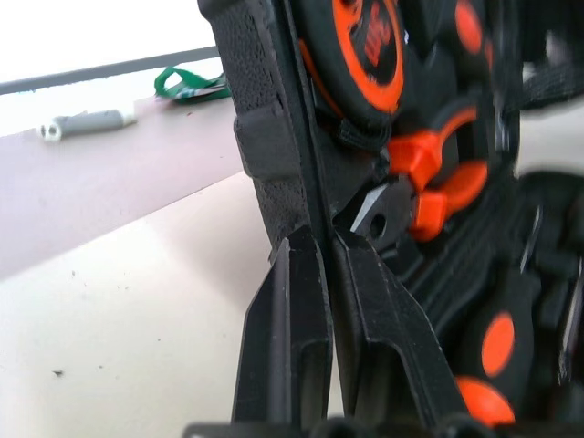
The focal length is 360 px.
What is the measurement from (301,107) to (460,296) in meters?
0.091

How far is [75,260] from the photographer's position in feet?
0.760

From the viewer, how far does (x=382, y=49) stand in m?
0.106

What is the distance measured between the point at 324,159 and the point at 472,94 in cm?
9.2

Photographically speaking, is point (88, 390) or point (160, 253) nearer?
point (88, 390)

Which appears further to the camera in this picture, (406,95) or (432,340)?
(406,95)

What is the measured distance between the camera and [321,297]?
67 mm

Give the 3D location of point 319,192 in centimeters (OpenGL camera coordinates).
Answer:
(0.8, 0.8, -9.6)

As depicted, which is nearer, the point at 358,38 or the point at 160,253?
the point at 358,38

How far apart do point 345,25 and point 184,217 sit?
20.4 centimetres

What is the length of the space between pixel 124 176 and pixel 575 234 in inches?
13.36

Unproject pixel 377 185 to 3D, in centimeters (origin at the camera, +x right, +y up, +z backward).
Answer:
(2.9, 1.2, -11.7)

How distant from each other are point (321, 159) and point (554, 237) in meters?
0.139

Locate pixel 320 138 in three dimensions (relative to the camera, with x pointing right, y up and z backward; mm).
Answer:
(9, 23, -98)

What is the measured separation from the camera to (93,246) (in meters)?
0.243

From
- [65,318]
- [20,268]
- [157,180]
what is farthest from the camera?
[157,180]

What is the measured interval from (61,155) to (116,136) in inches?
2.71

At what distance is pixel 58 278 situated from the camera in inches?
8.53

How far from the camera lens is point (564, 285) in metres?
0.150

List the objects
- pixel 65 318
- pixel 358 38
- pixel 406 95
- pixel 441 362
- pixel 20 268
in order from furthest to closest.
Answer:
pixel 20 268 > pixel 65 318 > pixel 406 95 > pixel 358 38 > pixel 441 362

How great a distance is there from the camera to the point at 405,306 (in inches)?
2.64

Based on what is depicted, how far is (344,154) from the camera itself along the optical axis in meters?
0.106

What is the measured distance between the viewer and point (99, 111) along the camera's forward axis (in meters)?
0.445
